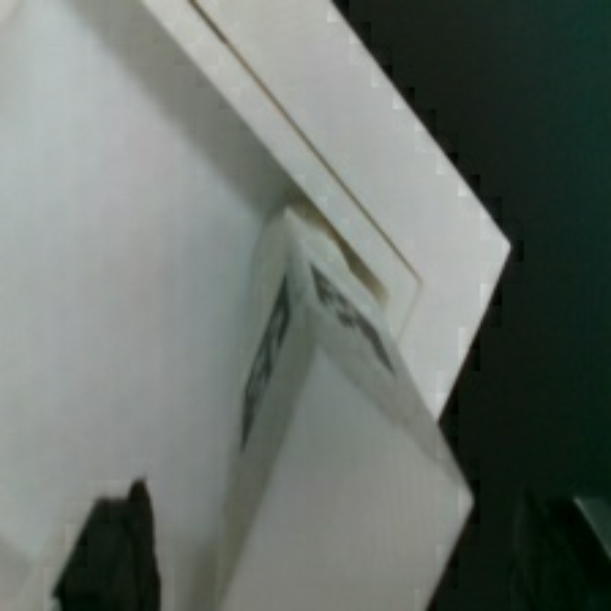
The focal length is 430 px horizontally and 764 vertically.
At what distance from the camera does the point at (557, 45) appear? Give it in cm.
Answer:
15.2
Depth to the point at (432, 80), please. Give it in cm.
Answer:
14.9
Give the pixel coordinates of a leg.
Answer:
(342, 410)
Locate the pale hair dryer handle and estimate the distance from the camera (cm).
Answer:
not in view
